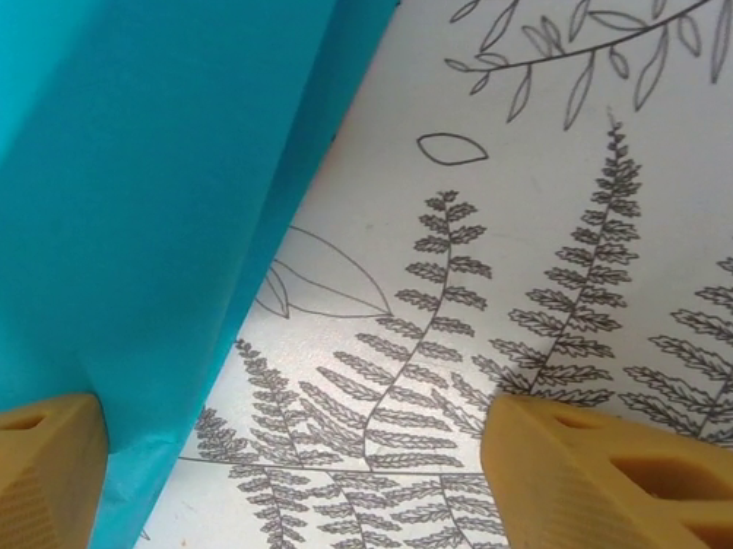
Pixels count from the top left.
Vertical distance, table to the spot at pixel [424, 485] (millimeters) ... 0
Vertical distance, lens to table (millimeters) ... 80
